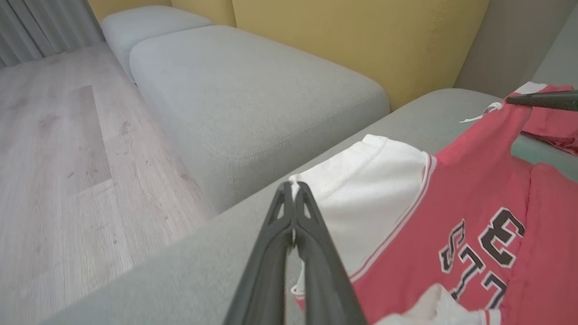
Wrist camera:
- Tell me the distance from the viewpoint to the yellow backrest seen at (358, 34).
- 71.9 cm.
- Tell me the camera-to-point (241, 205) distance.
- 35.6 cm.
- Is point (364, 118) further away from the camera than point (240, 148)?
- Yes.
